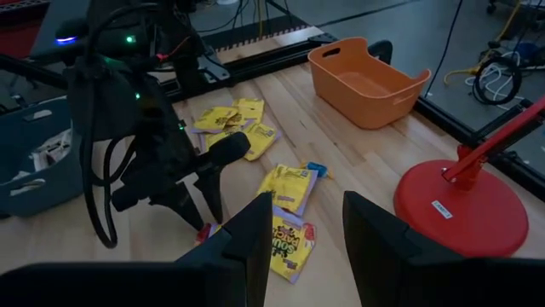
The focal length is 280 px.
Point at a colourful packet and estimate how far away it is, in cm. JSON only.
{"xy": [294, 233], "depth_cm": 35.3}
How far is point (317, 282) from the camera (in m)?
0.32
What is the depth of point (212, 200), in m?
0.36
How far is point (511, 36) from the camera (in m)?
2.24
